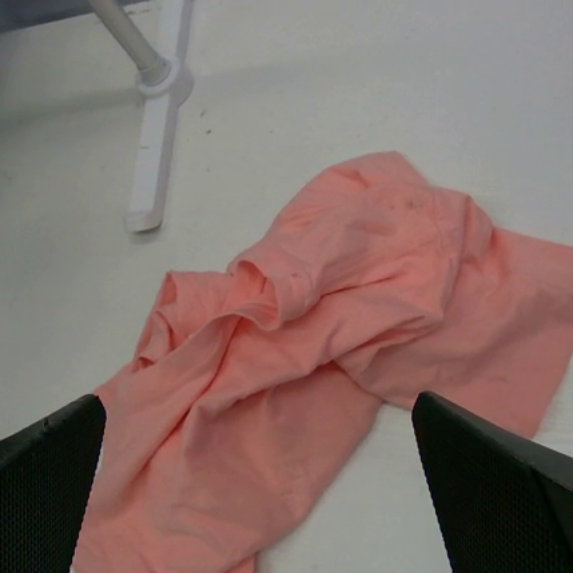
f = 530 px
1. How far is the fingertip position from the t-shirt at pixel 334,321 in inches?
9.0
